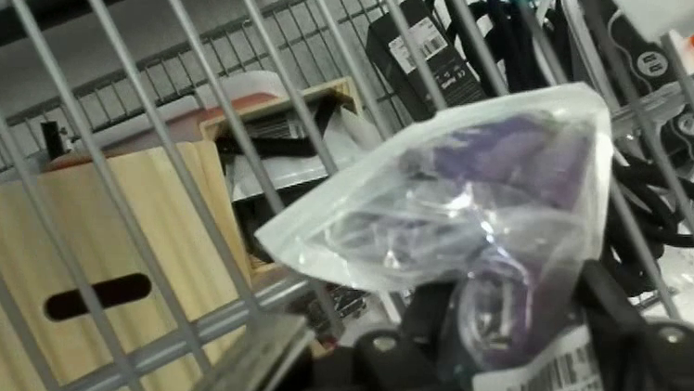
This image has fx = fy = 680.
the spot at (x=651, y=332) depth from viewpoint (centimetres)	12.2
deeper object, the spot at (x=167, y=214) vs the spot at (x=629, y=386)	spot at (x=167, y=214)
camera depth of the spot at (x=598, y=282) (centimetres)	14.6
